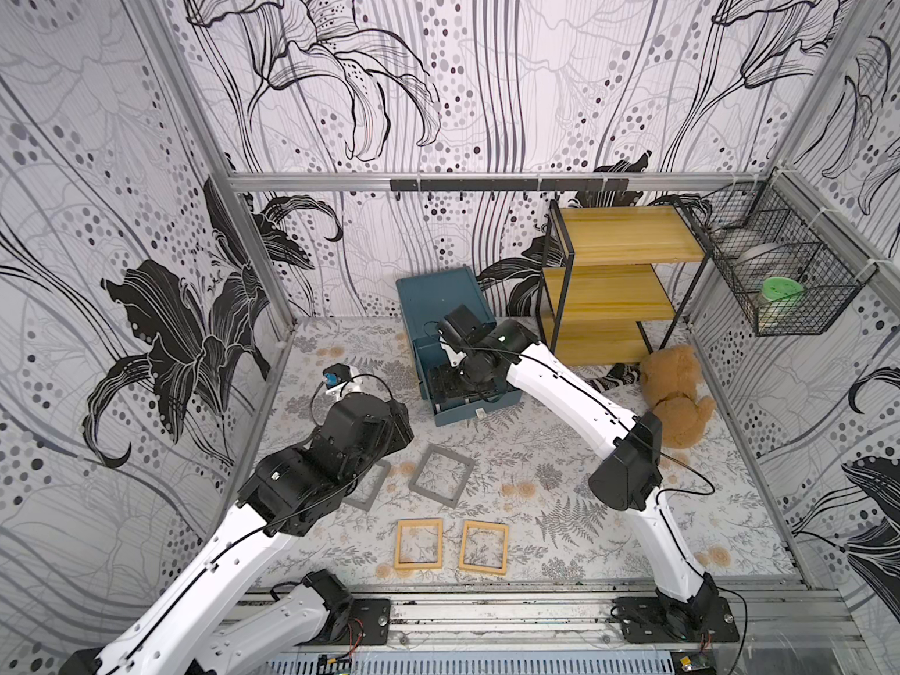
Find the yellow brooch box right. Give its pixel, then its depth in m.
(485, 545), 0.840 m
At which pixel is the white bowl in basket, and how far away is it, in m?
(750, 253), 0.834 m
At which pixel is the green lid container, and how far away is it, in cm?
(775, 287), 80.9 cm
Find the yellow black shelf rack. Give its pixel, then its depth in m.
(615, 282), 1.082 m
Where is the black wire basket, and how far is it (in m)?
(784, 258), 0.802 m
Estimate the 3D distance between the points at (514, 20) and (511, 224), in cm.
40.5
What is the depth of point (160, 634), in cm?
38.7
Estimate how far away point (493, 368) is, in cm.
61.6
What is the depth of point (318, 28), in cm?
73.8
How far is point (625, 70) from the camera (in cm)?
79.3
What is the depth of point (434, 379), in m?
0.78
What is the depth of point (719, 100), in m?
0.84
